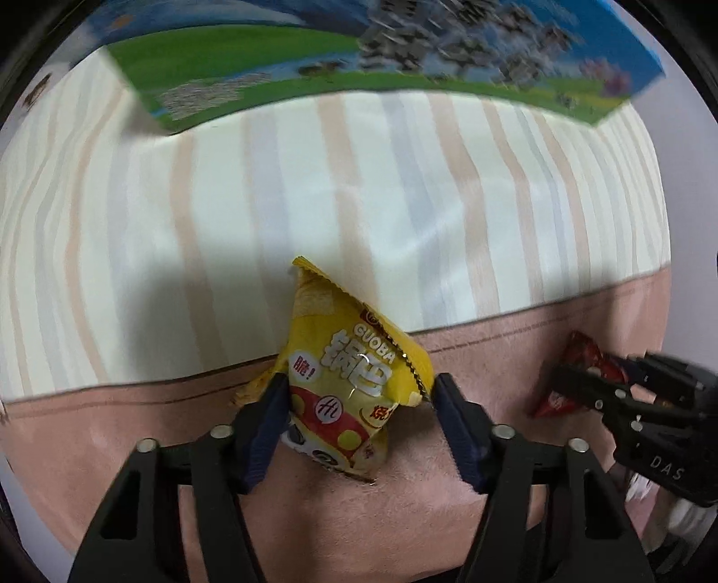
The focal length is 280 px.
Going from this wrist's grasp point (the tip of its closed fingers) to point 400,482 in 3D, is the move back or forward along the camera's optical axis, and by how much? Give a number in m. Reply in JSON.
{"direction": "forward", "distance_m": 0.030}

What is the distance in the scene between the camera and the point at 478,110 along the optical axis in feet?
0.559

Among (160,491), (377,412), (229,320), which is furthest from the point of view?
(229,320)

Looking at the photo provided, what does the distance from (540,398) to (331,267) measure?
18.2 centimetres

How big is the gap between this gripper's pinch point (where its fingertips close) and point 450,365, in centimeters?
6.5

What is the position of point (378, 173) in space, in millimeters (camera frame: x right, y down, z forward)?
(12, -83, 162)

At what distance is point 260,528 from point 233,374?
13.0 centimetres

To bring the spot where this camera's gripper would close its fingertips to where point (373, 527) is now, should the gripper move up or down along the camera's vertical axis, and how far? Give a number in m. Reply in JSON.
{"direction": "down", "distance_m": 0.134}

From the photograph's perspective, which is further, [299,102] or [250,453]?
[299,102]

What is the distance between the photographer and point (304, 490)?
15.4 cm

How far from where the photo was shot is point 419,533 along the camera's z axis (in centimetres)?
16.1

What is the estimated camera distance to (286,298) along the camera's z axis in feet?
0.513

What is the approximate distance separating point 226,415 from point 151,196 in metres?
0.163

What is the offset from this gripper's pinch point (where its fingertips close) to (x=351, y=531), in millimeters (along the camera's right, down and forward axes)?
(-6, 138, 25)

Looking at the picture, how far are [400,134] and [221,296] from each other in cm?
16.0

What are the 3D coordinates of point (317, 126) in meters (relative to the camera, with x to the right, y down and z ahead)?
(-0.029, -0.121, 0.159)

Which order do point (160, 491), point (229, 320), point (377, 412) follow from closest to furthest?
point (160, 491)
point (377, 412)
point (229, 320)

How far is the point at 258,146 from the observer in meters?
0.154

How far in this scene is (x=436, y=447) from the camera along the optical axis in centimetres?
16.4

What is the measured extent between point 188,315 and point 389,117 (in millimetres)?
191

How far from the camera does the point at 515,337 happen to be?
0.167 metres

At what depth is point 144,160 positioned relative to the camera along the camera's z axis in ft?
0.462

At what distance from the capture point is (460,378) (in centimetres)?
16.3

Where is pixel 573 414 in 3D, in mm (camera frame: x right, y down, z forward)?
(191, 99, 176)

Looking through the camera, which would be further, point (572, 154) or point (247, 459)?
point (572, 154)

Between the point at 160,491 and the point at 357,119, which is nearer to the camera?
the point at 160,491

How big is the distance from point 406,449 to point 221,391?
125 mm
